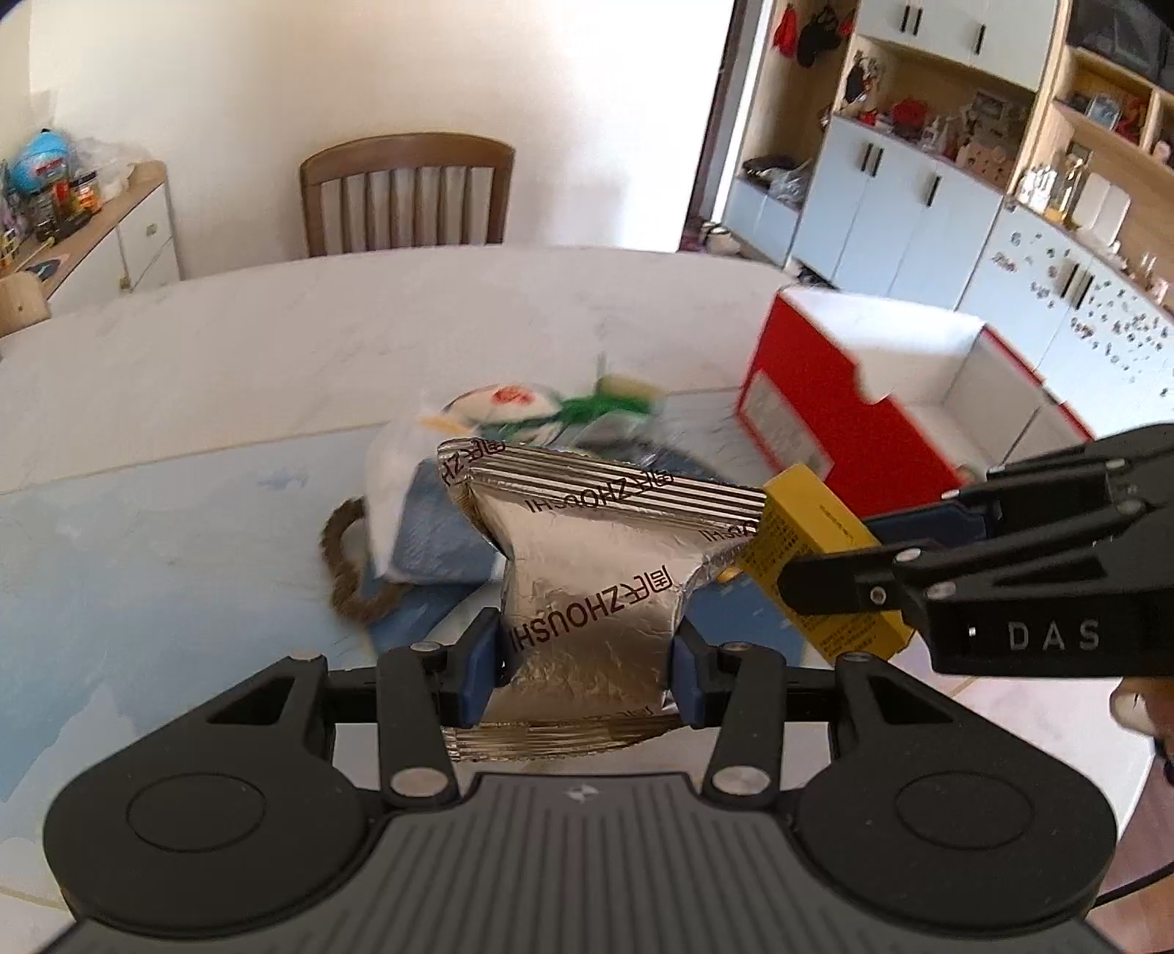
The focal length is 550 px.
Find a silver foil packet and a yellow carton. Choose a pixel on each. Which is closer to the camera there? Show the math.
Silver foil packet: at (609, 548), depth ~ 13.8 cm
Yellow carton: at (805, 518), depth ~ 16.2 cm
Depths: 13.8 < 16.2
Answer: silver foil packet
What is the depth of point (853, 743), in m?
0.068
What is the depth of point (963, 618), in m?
0.088
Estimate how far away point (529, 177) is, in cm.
113.5
